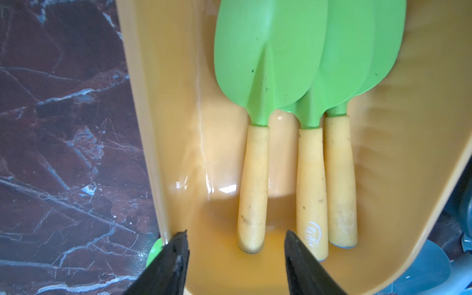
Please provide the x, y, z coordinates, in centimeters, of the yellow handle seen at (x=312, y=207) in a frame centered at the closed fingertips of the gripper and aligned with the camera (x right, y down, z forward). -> (6.1, -0.6, 3.5)
